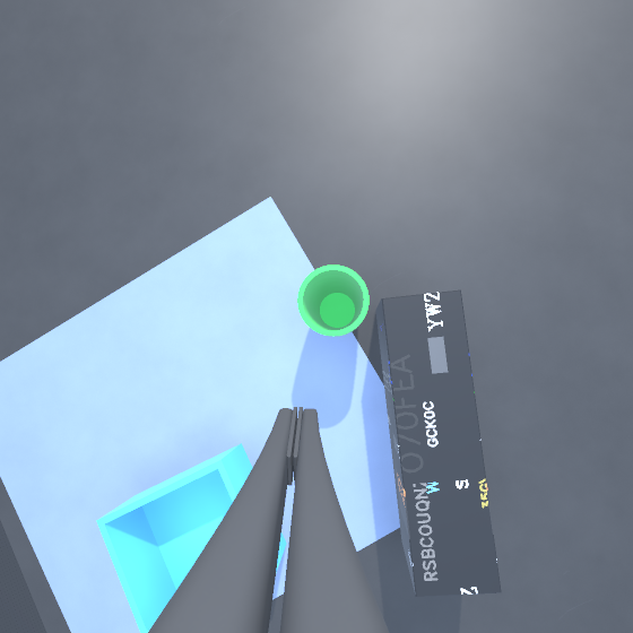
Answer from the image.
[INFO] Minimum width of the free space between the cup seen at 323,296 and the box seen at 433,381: 0.008 m
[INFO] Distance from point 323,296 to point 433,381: 0.121 m
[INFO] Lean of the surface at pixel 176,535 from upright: 90°
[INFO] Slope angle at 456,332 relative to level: 0°
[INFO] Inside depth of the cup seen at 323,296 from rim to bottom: 0.067 m
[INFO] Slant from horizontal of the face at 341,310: 0°
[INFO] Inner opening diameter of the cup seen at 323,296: 0.042 m
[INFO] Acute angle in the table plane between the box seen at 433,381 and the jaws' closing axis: 84°
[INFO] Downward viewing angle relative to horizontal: 83°
